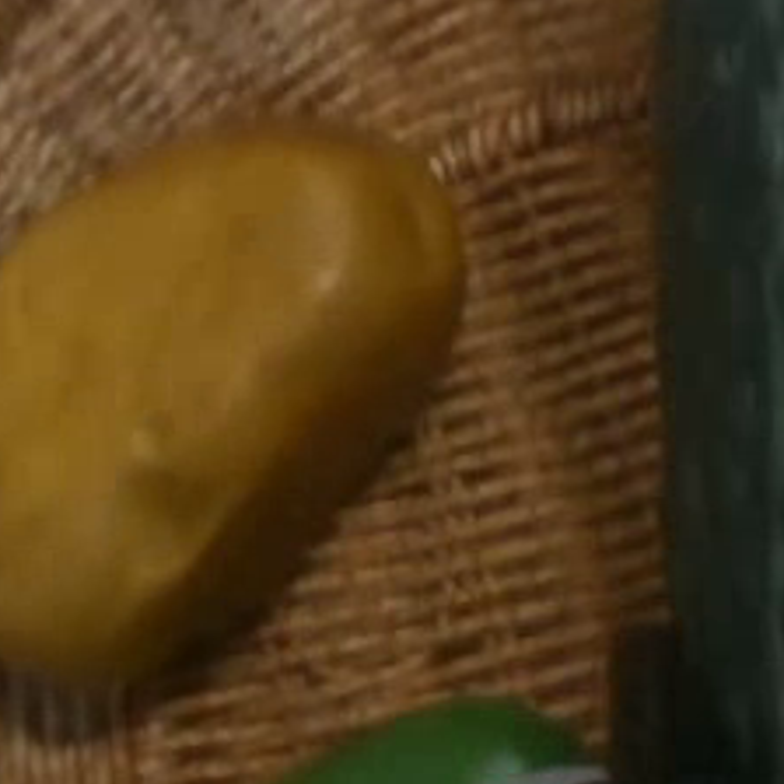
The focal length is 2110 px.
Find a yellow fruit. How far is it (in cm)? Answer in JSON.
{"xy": [190, 362], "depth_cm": 28.9}
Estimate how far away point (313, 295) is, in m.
0.29
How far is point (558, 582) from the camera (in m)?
0.32
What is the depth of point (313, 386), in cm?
29.4
